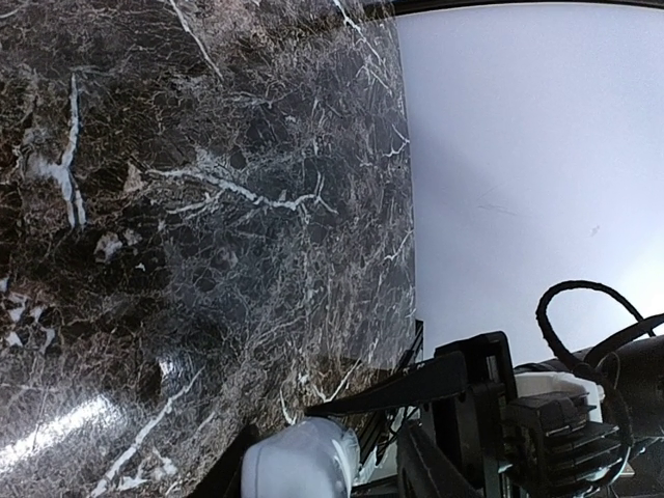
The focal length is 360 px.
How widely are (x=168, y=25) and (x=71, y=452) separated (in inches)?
9.19

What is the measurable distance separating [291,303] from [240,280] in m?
0.069

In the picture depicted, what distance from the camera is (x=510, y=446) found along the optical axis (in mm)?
133

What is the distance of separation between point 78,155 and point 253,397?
0.668ft

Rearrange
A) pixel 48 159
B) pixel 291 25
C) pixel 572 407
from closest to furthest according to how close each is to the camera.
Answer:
pixel 572 407, pixel 48 159, pixel 291 25

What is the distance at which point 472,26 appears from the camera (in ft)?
1.985

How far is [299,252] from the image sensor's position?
12.09 inches

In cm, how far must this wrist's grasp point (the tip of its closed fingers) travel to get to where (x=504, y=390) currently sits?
10.2

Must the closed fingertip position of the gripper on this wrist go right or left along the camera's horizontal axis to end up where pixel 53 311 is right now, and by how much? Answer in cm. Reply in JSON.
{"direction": "left", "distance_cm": 11.9}

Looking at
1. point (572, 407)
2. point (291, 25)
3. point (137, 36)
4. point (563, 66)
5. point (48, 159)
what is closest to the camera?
point (572, 407)

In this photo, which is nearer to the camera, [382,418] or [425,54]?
[382,418]

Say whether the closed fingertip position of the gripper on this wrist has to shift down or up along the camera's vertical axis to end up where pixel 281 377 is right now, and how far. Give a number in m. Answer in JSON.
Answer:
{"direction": "down", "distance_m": 0.052}

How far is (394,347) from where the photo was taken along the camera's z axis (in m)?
0.597

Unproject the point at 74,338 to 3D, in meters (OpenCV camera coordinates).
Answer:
(-0.113, 0.040, 0.131)

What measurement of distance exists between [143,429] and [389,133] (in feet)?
1.702

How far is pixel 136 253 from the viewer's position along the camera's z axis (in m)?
0.164

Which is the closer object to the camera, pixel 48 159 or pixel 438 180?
pixel 48 159

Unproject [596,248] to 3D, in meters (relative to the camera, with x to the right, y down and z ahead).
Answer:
(0.565, -0.004, 0.588)

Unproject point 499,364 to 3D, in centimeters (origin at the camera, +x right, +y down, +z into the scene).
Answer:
(8.8, 5.7, 15.7)

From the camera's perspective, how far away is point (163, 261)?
0.180 metres

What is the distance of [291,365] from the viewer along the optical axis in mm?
299

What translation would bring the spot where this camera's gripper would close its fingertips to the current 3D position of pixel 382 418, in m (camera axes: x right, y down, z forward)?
(0.098, 0.230, 0.458)

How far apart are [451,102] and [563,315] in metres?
0.521

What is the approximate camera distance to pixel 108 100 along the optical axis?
0.463ft

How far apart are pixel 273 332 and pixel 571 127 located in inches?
26.96

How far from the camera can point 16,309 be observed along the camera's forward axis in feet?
0.348

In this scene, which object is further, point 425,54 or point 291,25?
point 425,54
